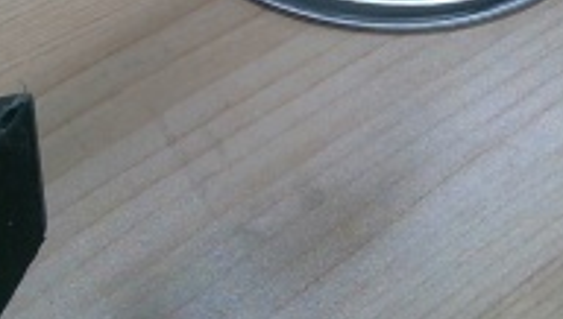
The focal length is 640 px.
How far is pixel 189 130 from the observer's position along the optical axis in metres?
0.155

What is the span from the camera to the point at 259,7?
0.557ft

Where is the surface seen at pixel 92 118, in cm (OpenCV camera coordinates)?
(-4.7, -1.0, 15.6)

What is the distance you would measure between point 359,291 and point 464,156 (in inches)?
1.61

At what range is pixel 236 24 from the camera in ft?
0.550

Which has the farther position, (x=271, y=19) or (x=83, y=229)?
(x=271, y=19)

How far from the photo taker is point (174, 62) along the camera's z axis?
16.3 cm

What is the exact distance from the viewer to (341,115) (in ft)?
0.514

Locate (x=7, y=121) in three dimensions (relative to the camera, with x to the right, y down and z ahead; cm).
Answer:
(-3.6, -0.5, 8.2)

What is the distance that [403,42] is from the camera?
6.51 inches

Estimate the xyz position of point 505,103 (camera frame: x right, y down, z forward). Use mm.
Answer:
(55, -14, 158)

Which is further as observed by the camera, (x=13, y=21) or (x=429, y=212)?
(x=13, y=21)

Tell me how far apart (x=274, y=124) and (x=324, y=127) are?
12mm

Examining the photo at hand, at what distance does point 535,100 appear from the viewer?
159 millimetres

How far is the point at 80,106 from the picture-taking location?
0.157 m

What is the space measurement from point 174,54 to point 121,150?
3.0 cm

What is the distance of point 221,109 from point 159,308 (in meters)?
0.049

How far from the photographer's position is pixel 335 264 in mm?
142

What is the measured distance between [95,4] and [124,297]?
0.081m

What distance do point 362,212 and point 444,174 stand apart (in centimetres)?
2.2
